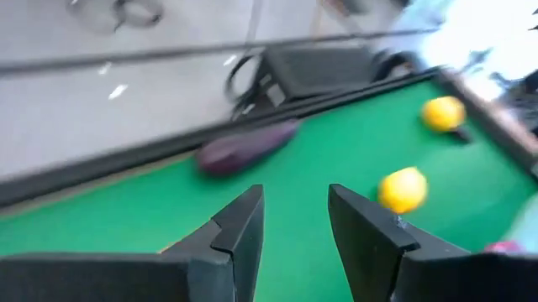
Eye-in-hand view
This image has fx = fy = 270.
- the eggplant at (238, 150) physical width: 37 mm
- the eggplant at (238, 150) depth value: 301 mm
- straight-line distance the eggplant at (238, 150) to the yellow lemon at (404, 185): 217 mm
